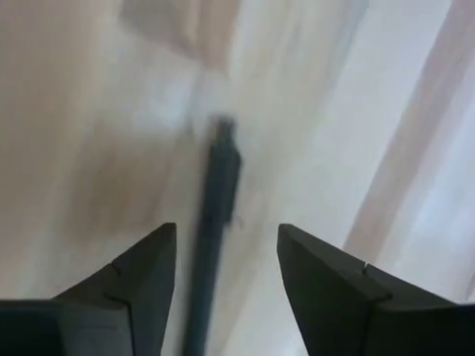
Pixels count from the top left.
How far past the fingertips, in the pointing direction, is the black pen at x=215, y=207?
Looking down the gripper's axis, the fingertips are behind the black pen at x=215, y=207 by 19 millimeters.

